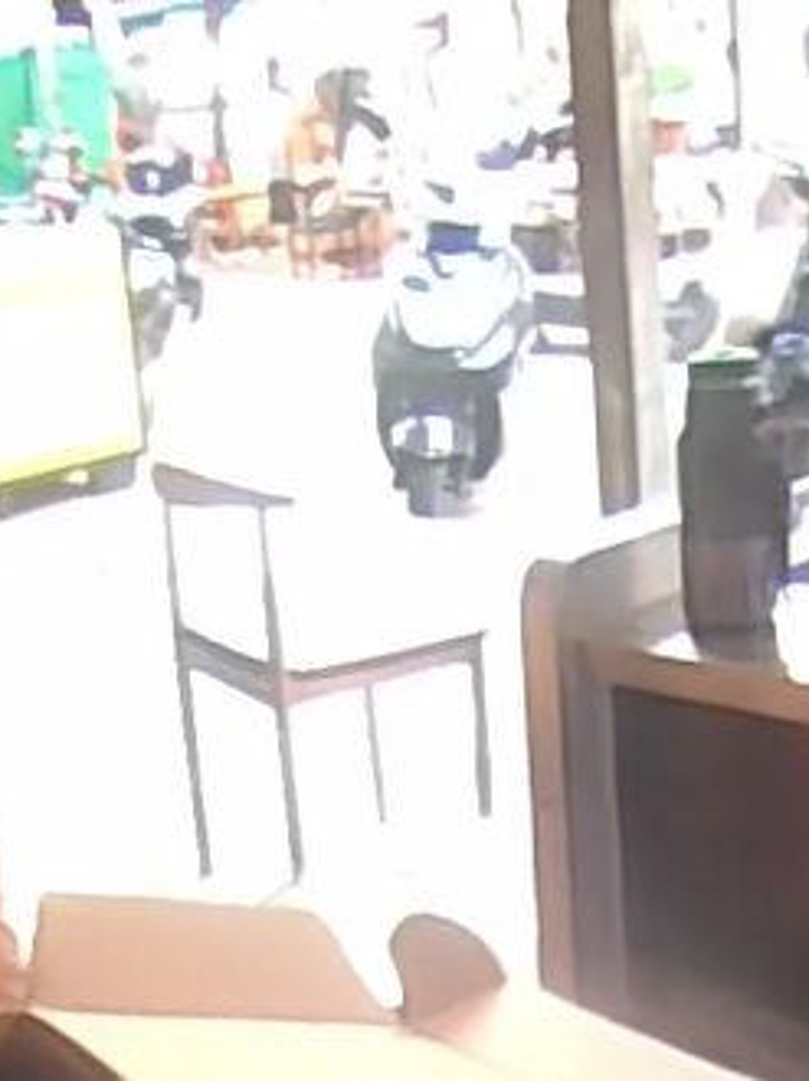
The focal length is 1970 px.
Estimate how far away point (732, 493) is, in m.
1.503
